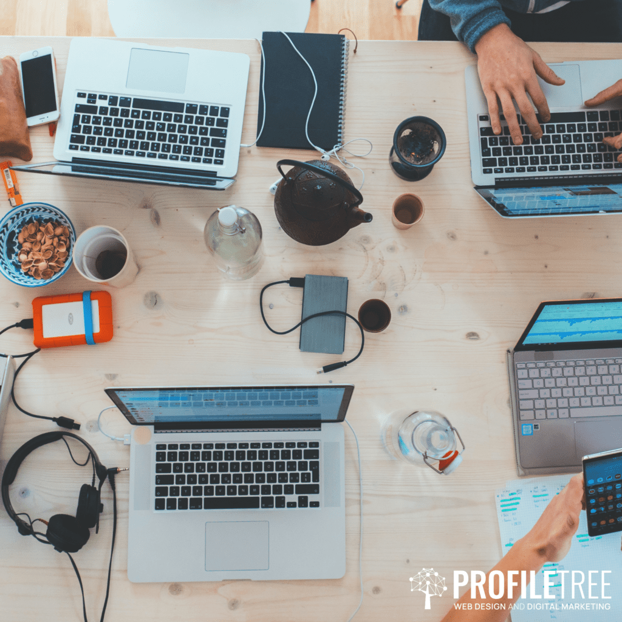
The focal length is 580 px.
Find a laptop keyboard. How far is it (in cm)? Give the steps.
Position in the image: (237, 475)
Edges: (156, 477), (319, 473)
Apparent span = √((319 - 156)² + (477 - 473)²) = 163 px
Real span ≈ 27.1 cm
Distance = focal length × real span / apparent span = 580 × 27.1 / 163 = 96.4 cm
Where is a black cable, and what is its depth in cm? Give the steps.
Position in the image: (310, 317)
Edges: (263, 287), (358, 357)
Apparent span = √((358 - 263)² + (357 - 287)²) = 118 px
Real span ≈ 20.5 cm
Distance = focal length × real span / apparent span = 580 × 20.5 / 118 = 100.8 cm
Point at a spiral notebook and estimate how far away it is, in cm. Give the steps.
Position in the image: (302, 89)
Edges: (295, 148), (309, 32)
Apparent span = √((309 - 295)² + (148 - 32)²) = 117 px
Real span ≈ 21.0 cm
Distance = focal length × real span / apparent span = 580 × 21.0 / 117 = 104.1 cm
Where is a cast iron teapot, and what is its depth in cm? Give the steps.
Position in the image: (316, 202)
Edges: (277, 167), (355, 226)
Apparent span = √((355 - 277)² + (226 - 167)²) = 98 px
Real span ≈ 14.5 cm
Distance = focal length × real span / apparent span = 580 × 14.5 / 98 = 85.8 cm
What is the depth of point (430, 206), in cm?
103.8
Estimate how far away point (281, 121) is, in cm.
103.7
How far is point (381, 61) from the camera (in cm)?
106.0
